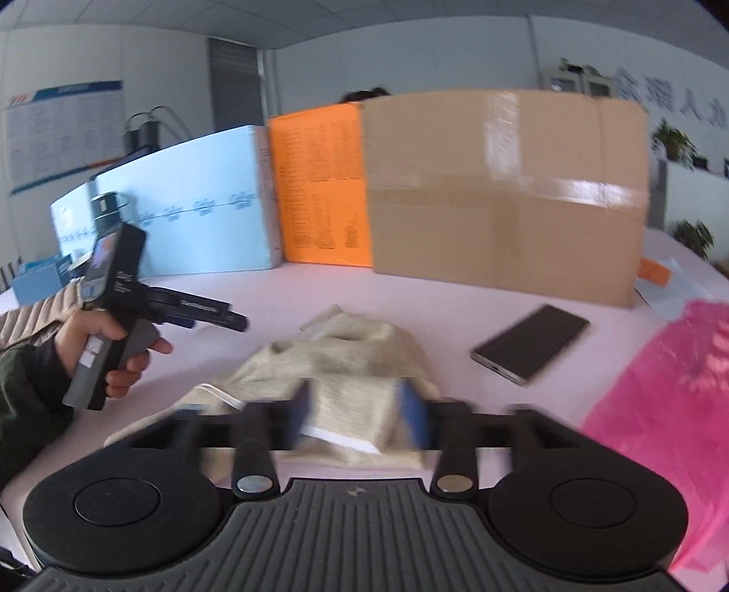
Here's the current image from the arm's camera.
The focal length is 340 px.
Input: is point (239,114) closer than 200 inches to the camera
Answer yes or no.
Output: Yes
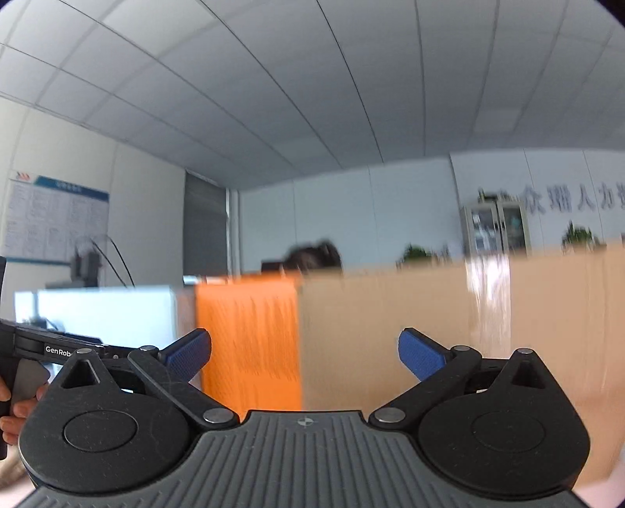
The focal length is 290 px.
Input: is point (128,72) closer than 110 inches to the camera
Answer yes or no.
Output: Yes
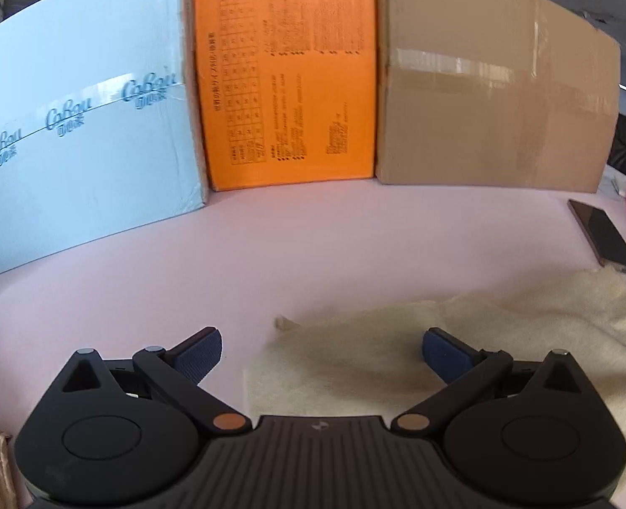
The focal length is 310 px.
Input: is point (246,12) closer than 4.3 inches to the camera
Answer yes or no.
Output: No
